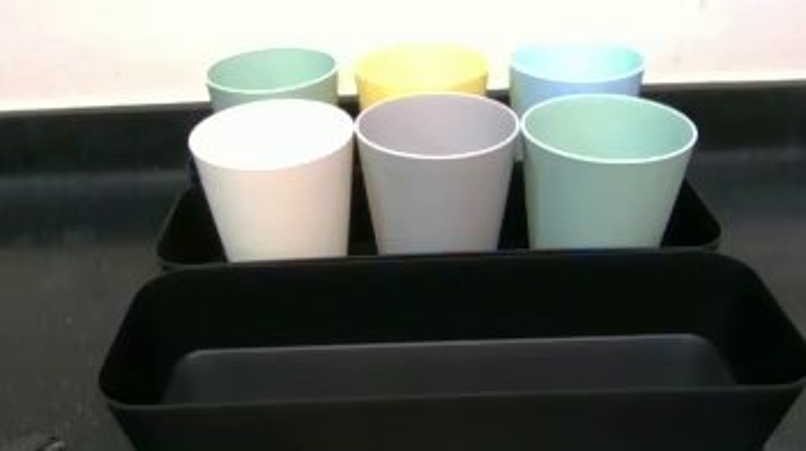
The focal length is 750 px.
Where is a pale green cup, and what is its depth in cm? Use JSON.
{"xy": [606, 141], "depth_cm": 40.2}
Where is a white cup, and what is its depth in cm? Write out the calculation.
Location: (270, 130)
Opposite edges: (201, 183), (350, 175)
Apparent size = sqrt((350 - 201)^2 + (183 - 175)^2) = 149 px
Real size: about 7.2 cm
Depth = focal length * real size / apparent size = 750 * 7.2 / 149 = 36.2 cm
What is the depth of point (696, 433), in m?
0.283
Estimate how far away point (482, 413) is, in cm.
27.8
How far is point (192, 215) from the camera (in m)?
0.416
